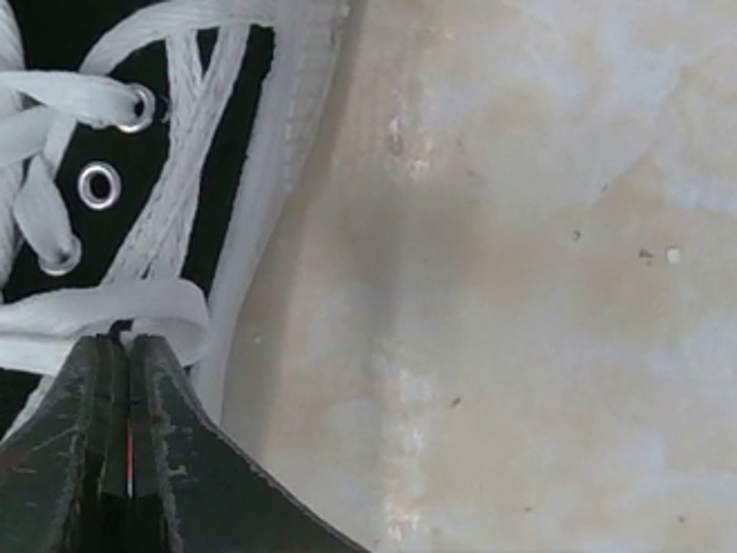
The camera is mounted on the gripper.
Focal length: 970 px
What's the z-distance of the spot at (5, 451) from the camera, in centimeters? 9.4cm
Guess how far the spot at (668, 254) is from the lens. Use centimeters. 20.2cm
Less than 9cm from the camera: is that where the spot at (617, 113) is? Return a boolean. false
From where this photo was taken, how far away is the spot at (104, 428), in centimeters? 10.1cm
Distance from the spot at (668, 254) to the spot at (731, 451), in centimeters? 4.0cm
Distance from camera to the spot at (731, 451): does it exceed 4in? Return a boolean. true
